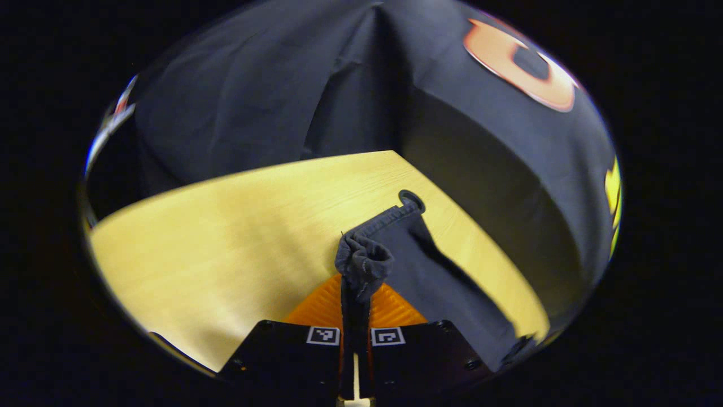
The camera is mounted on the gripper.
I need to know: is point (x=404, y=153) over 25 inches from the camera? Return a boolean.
False

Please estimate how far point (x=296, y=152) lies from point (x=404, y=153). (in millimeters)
Roughly 339 millimeters

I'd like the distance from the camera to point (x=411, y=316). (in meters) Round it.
Roughly 0.08 meters

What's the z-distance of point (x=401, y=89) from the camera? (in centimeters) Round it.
Roughly 34 centimeters

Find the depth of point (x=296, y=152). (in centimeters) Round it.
Roughly 54 centimeters

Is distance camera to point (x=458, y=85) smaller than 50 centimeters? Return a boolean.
True

